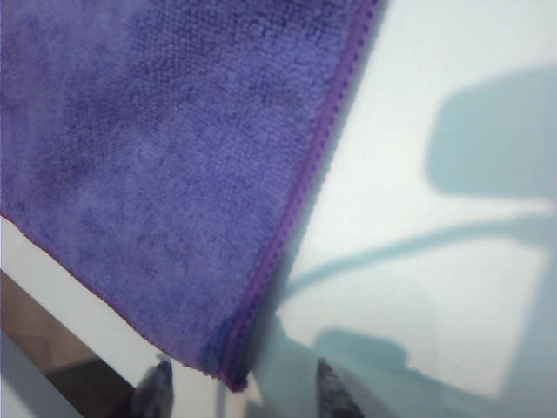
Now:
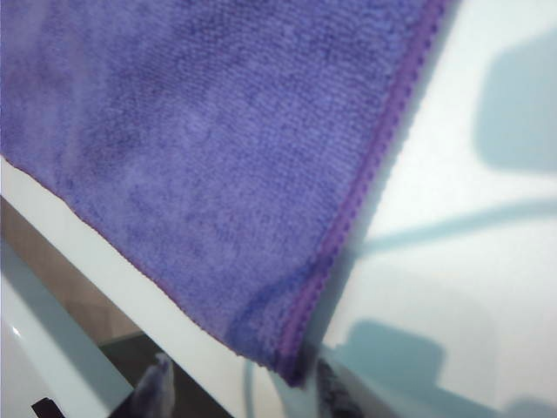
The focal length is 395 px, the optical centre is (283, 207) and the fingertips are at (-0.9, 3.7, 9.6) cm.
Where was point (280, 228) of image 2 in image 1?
[225, 247]
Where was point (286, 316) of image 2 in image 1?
[229, 325]
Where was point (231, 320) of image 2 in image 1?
[179, 332]
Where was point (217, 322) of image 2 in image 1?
[165, 336]
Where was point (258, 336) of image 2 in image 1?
[204, 346]
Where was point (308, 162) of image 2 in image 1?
[249, 189]
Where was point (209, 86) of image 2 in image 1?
[161, 119]
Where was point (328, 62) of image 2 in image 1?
[265, 105]
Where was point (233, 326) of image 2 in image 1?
[180, 338]
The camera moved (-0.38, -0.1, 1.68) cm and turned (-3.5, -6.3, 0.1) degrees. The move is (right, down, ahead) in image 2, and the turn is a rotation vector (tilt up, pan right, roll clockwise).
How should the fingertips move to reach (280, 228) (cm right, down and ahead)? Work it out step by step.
Same point in image 1: (225, 247)
Lens distortion: small
Without the rotation = (225, 247) rotated by (3.5, 6.3, -0.1) degrees = (269, 223)
Shift in x = 269 - 280 = -11 px
Pixels from centre = 269 - 283 = -14 px
Depth = (focal length * move right - pixels from centre * move ahead) / shift = (395 * (-0.38) - (-14) * 1.68) / (-11) = (-150.1 - (-23.52)) / (-11) = -126.58 / (-11) = 11.5 cm
Right of the camera = (x - centre x) * depth / focal length = (280 - 283) * 11.5 / 395 = -0.1 cm
Down from the camera = (y - centre y) * depth / focal length = (228 - 207) * 11.5 / 395 = 0.6 cm
Offset = (right, down, depth) - fingertips = (-0.1, 0.6, 11.5) - (-0.9, 3.7, 9.6) = (0.8, -3.1, 1.9) cm
Would closing now pinch that exact spot? no
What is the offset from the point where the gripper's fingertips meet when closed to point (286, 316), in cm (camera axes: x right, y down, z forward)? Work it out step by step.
Same point in image 1: (229, 325)
Lens distortion: small
Without the rotation = (229, 325) rotated by (3.5, 6.3, -0.1) degrees = (273, 298)
Shift in y = 298 - 316 = -18 px
Pixels from centre = 298 - 207 = 91 px
Depth = (focal length * move down - pixels from centre * move ahead) / shift = (395 * (-0.1) - 91 * 1.68) / (-18) = (-39.5 - 152.88) / (-18) = -192.38 / (-18) = 10.7 cm
Right of the camera = (x - centre x) * depth / focal length = (286 - 283) * 10.7 / 395 = 0.1 cm
Down from the camera = (y - centre y) * depth / focal length = (316 - 207) * 10.7 / 395 = 3.0 cm
Offset = (right, down, depth) - fingertips = (0.1, 3.0, 10.7) - (-0.9, 3.7, 9.6) = (1.0, -0.7, 1.1) cm
Would closing now pinch that exact spot? maybe
